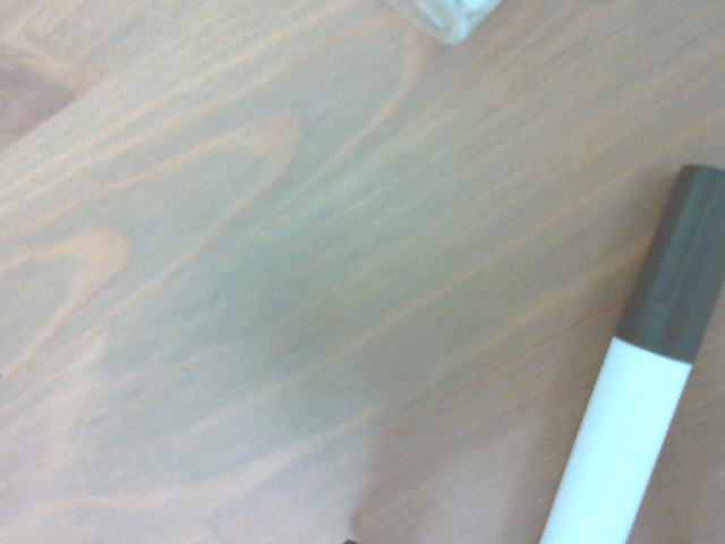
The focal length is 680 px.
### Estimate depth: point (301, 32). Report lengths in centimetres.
14.1cm or so.

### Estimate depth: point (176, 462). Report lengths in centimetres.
15.2cm or so.

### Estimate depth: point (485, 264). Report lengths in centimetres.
14.2cm or so.

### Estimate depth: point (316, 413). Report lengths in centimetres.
14.8cm or so.

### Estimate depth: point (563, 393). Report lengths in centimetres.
14.3cm or so.

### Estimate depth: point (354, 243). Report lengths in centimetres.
14.4cm or so.

